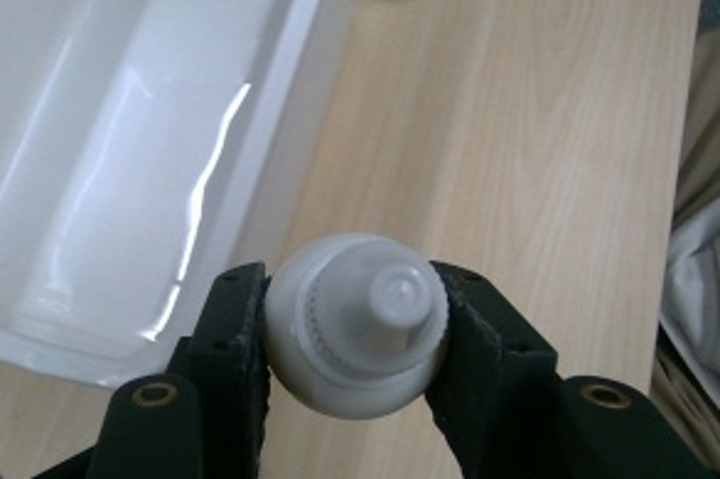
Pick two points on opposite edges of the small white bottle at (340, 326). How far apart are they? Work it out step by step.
True span ≈ 2.9 cm
Opposite edges: (269, 326), (446, 326)
Span in the image = 446 − 269 = 177 px
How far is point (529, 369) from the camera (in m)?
0.07
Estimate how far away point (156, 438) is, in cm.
6.1
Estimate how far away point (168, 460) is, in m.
0.06
